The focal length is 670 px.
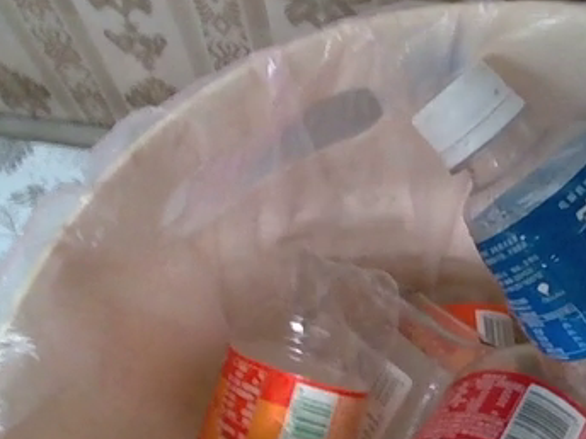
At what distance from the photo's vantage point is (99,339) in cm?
19.7

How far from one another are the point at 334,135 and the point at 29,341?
117mm

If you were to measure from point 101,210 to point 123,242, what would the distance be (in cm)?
1.6

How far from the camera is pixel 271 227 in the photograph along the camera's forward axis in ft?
0.83

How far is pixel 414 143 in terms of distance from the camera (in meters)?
0.24

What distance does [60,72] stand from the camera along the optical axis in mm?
544

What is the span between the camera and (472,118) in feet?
0.65

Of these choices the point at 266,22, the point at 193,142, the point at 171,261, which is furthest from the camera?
the point at 266,22

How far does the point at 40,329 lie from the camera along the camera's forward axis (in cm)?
17.2

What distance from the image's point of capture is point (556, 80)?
0.20 m

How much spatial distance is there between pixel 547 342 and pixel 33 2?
1.393 ft

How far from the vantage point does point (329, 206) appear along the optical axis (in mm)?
260

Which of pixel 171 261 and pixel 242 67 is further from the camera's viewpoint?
pixel 171 261

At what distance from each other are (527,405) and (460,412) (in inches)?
0.80

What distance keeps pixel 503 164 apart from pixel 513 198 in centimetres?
1.3

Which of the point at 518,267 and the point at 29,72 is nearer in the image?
the point at 518,267

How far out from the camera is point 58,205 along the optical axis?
0.18 m

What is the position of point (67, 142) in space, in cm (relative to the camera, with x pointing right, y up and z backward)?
(-19.6, 6.7, -58.1)

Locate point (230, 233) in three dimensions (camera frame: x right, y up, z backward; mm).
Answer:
(-23, -5, -243)

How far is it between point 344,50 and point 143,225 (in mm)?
81

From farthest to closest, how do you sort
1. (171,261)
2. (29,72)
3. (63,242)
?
(29,72), (171,261), (63,242)

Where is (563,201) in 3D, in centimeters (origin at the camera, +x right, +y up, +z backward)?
(7.5, 0.5, -18.3)

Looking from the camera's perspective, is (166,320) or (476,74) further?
(166,320)
